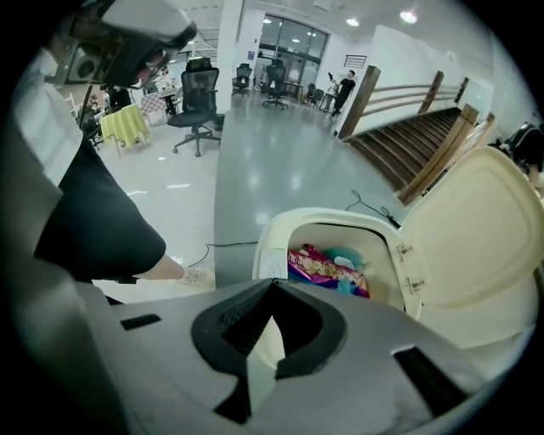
Estimate the distance from the camera to the pink wrapper at pixel (320, 264). In centimetres, please. No need to be exact. Leave out the unit.
Answer:
26
whats closer to the camera the spot at pixel (308, 177) or the spot at pixel (286, 124)
Answer:
spot at pixel (308, 177)
Which is closest to the camera between the spot at pixel (297, 116) and the spot at pixel (227, 183)?
Answer:
spot at pixel (227, 183)
From this vantage point, how far off is the spot at pixel (269, 261), in centimetres? No need to be exact. Leave out the unit.
Answer:
14
Estimate how far from the lens the spot at pixel (244, 117) is. In centimetres, please. No need to be exact. Leave out the unit.
Answer:
176
What's the straight distance from the pink wrapper at pixel (320, 264) over to the spot at pixel (269, 261), in centimetres? No need to be exact. Leave out the unit.
Answer:
17
How far is the spot at pixel (282, 232) from where the picture was taken, in centimetres? No need to be exact. Leave out the unit.
Answer:
16
The spot at pixel (244, 117) is how far from the spot at pixel (227, 183), in centimetres? No need to be exact. Leave out the unit.
Answer:
166
